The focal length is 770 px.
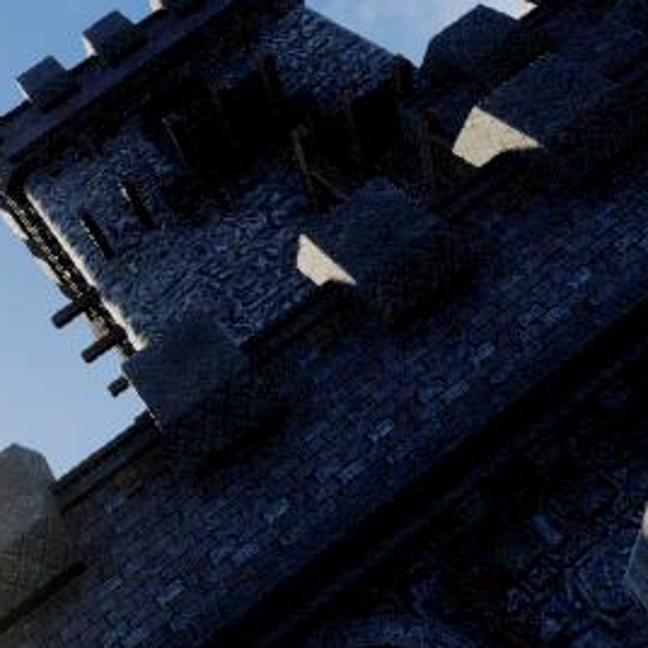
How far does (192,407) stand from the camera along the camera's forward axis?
927 cm

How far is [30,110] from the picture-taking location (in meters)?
21.8

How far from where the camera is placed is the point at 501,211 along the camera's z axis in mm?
10626

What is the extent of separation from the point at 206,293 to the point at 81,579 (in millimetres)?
9268

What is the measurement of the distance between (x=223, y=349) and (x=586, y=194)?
499cm

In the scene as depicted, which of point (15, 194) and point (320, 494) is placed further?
point (15, 194)

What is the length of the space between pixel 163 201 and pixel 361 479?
39.9 ft

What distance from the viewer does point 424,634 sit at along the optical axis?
8.44 m

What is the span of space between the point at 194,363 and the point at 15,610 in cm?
354

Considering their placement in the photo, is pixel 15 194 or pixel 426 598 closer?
pixel 426 598

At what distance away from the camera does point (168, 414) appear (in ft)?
30.3

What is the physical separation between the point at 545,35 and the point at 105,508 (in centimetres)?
1283

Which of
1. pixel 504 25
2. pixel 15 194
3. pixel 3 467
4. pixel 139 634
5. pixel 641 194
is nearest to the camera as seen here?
pixel 139 634

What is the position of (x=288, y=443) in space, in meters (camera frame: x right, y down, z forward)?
(-0.50, 1.40, 9.38)

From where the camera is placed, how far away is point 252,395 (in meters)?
9.37

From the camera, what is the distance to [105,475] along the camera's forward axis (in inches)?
371

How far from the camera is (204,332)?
9828 millimetres

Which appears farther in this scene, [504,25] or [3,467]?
[504,25]

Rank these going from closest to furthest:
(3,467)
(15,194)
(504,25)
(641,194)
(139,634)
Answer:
(139,634), (3,467), (641,194), (504,25), (15,194)

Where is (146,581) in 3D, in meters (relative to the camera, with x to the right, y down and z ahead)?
(-2.07, 2.92, 8.73)

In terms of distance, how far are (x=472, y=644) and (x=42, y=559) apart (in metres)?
4.68

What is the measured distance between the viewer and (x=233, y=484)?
9.21m

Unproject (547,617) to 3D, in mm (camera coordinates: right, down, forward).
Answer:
(2075, 2879, 8475)
